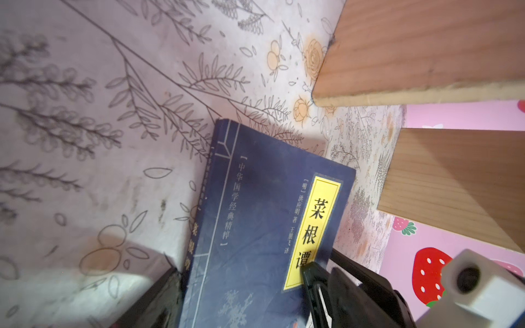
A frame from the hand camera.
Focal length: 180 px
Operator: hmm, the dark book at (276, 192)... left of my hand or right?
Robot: right
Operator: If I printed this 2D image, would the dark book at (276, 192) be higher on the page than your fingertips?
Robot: yes
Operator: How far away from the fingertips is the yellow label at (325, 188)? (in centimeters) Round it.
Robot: about 9 cm
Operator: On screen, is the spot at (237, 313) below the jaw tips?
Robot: yes
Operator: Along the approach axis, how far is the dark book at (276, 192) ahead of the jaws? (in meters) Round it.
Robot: about 0.04 m
